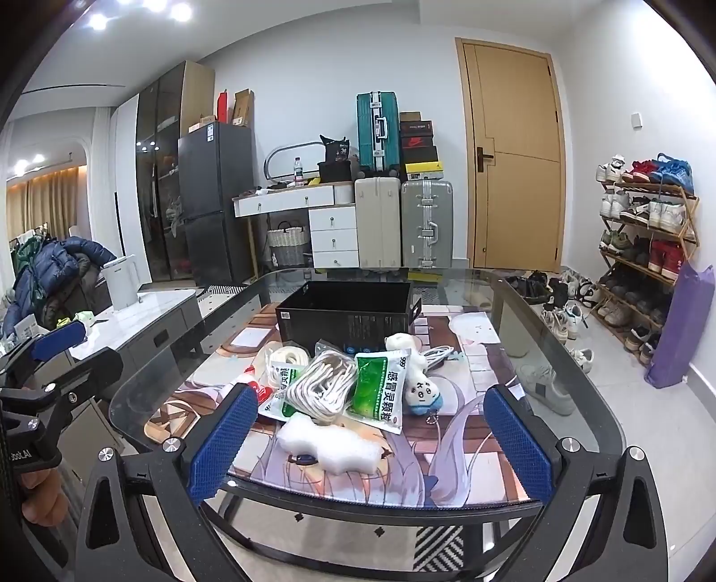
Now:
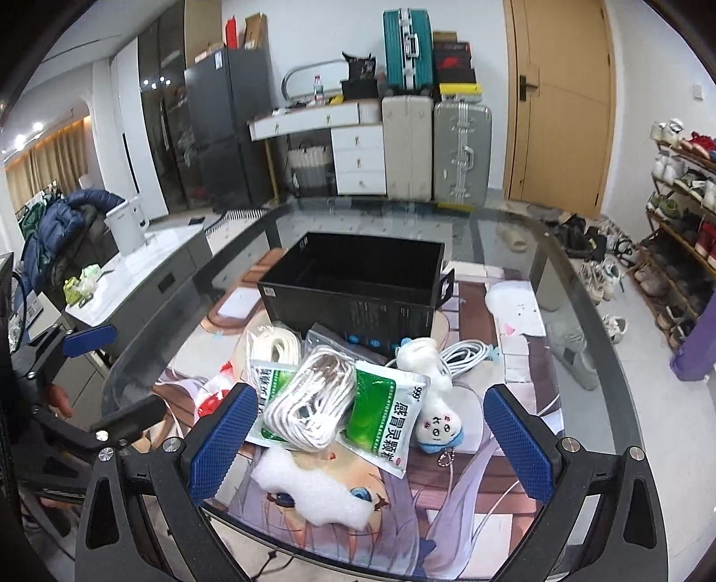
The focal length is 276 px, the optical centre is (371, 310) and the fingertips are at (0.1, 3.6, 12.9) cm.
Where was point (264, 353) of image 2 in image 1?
[281, 360]
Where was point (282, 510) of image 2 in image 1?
[302, 468]
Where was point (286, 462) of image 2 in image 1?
[307, 426]
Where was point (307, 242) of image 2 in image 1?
[308, 288]
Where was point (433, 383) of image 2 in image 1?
[413, 358]
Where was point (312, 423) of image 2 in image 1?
[326, 395]
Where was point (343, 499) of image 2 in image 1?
[357, 448]
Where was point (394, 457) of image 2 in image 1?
[391, 416]
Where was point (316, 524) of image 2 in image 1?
[335, 472]
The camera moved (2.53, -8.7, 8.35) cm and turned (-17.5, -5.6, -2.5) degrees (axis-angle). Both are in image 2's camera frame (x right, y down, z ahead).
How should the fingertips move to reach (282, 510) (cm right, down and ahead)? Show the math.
In image 1: (302, 468)
Lens distortion: too large to triangulate
Depth by eye ~ 16.3 cm
Right of the camera ~ -6.9 cm
Down from the camera ~ 15.5 cm
From the fingertips = (right, down, depth) - fingertips = (-6.9, 15.5, 16.3) - (0.1, 3.6, 12.9) = (-7.0, 11.9, 3.4) cm
Between the fingers? no
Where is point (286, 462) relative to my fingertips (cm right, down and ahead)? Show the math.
In image 1: (307, 426)
Lens distortion: too large to triangulate
Depth by eye ~ 17.5 cm
Right of the camera ~ -6.3 cm
Down from the camera ~ 11.3 cm
From the fingertips = (right, down, depth) - fingertips = (-6.3, 11.3, 17.5) - (0.1, 3.6, 12.9) = (-6.4, 7.7, 4.6) cm
Between the fingers? no
